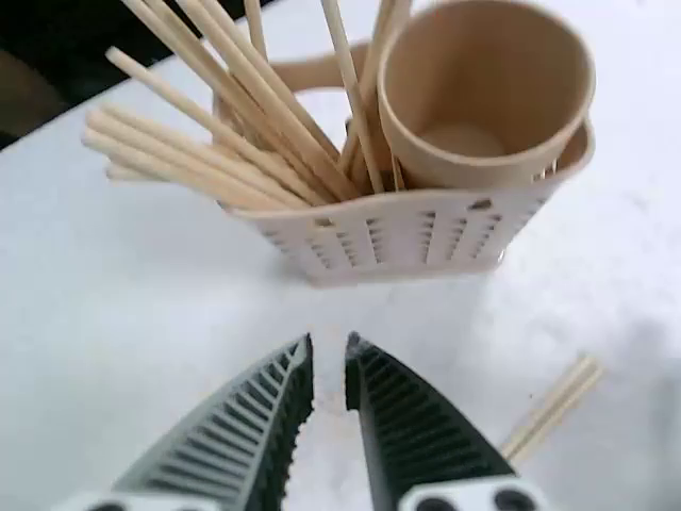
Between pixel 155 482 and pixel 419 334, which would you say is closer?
pixel 155 482

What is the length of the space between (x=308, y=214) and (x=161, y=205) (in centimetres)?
21.6

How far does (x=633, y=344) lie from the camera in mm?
305

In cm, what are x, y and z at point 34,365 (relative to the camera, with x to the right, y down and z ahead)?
(-22.7, 8.0, 35.6)

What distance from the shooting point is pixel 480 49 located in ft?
0.67

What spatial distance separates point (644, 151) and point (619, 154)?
17mm

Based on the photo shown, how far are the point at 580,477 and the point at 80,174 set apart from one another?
41.9 cm

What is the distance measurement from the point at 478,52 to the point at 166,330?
27.2 cm

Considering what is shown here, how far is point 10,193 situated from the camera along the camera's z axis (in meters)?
0.39

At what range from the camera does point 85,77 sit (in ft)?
2.21

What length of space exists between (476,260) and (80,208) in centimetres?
30.5

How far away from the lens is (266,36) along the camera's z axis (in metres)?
0.41

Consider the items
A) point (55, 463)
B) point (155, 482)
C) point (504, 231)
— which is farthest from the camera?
point (55, 463)

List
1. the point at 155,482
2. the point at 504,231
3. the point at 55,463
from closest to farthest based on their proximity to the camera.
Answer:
1. the point at 155,482
2. the point at 504,231
3. the point at 55,463

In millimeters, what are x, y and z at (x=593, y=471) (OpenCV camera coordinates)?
(151, 129, 290)

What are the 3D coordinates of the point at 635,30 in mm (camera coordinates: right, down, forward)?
(222, -171, 363)

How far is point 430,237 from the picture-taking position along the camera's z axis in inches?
10.07

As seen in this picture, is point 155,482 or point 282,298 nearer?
point 155,482

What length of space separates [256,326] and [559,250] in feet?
0.70

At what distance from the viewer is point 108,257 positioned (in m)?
0.37

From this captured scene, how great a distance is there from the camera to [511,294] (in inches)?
12.67

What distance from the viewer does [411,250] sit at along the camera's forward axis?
28.0cm

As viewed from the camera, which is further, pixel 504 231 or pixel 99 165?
pixel 99 165
